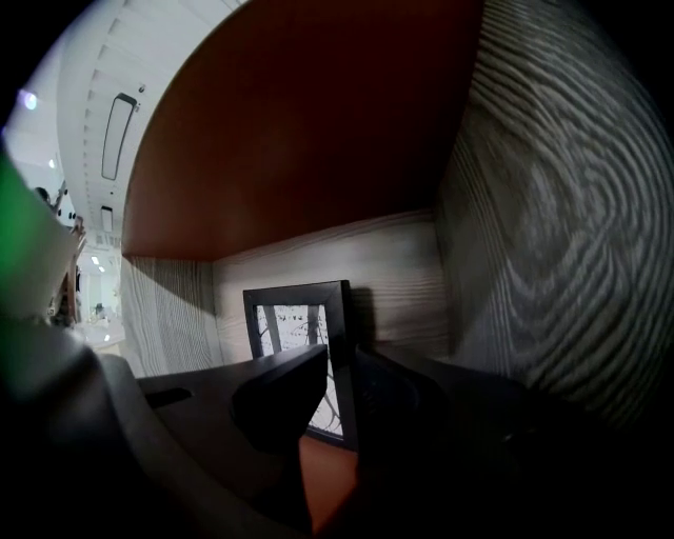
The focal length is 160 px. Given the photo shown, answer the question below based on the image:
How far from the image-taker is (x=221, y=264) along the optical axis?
0.204m

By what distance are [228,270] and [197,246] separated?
0.215 feet

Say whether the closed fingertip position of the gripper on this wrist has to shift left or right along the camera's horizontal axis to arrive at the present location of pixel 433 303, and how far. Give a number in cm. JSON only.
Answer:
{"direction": "right", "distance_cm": 7.7}

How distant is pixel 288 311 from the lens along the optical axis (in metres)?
0.135

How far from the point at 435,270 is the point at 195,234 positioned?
0.196 metres

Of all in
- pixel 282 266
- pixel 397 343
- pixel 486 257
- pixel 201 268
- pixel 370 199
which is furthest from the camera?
pixel 201 268

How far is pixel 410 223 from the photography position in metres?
0.115

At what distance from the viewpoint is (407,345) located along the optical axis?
0.114m

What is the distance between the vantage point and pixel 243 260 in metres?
0.182

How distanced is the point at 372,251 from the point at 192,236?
0.513ft

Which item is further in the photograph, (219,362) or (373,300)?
(219,362)

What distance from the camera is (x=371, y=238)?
0.125m

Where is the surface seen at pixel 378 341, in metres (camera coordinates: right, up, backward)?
(0.032, -0.059, -0.122)

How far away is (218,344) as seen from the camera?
0.209m

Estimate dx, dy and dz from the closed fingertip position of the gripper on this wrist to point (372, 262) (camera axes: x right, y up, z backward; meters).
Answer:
(0.033, 0.058, -0.018)

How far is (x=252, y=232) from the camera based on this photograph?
12.5 cm

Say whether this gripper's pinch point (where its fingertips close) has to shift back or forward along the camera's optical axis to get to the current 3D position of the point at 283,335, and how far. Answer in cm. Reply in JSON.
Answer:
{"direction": "forward", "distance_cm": 3.2}

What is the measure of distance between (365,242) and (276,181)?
0.081 m

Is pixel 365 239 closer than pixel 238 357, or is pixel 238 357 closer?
pixel 365 239

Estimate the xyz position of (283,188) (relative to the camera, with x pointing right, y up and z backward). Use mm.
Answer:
(-29, 42, -75)

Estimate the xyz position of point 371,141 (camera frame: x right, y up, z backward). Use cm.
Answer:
(1.2, 4.7, -4.9)

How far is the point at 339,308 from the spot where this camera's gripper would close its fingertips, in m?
0.026

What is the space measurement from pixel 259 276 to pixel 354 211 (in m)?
0.127

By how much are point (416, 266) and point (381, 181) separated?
0.219 feet

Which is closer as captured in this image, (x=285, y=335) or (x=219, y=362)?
(x=285, y=335)

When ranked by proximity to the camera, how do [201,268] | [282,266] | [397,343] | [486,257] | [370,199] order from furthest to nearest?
[201,268] > [282,266] > [397,343] > [370,199] > [486,257]

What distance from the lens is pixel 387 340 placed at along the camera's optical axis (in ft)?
0.391
